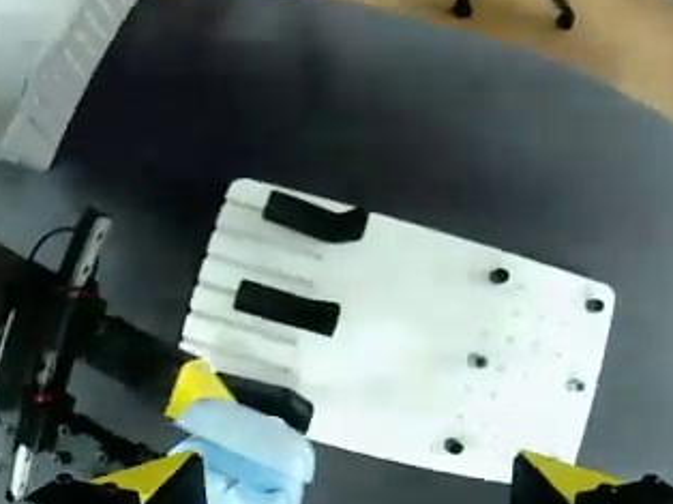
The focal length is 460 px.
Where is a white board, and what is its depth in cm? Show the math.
Location: (449, 369)
Opposite edges: (362, 452), (427, 230)
Size in the image = sqrt((427 - 362)^2 + (452 - 230)^2) = 231 px
True size ≈ 15.8 cm
Depth = focal length * true size / size in the image = 460 * 15.8 / 231 = 31.5 cm
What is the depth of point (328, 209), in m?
0.293
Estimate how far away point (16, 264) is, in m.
0.145
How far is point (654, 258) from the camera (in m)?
0.327
